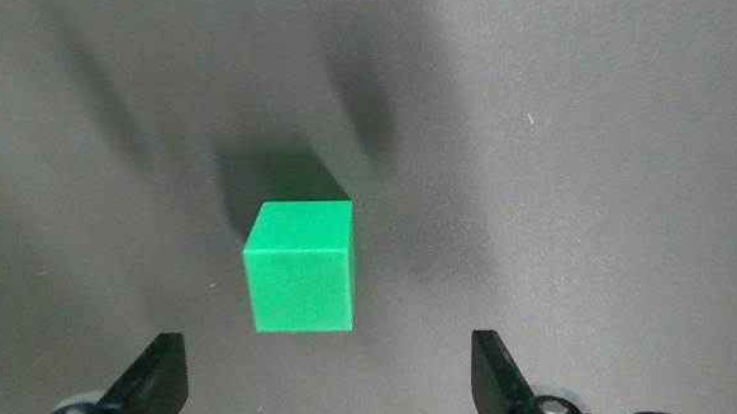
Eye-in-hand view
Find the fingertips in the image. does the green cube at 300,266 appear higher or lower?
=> higher
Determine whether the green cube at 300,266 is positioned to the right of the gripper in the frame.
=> no
